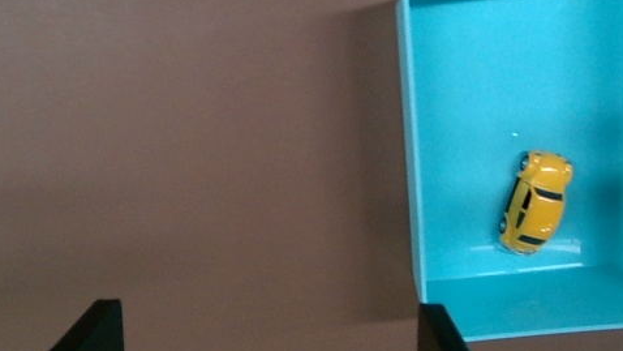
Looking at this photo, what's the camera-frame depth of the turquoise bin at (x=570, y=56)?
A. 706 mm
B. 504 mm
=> B
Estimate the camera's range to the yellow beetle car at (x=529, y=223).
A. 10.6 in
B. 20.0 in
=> B
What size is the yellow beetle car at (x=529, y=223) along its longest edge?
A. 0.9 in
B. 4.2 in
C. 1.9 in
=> B
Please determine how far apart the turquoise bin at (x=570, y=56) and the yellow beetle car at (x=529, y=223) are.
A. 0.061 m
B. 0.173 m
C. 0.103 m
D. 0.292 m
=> B
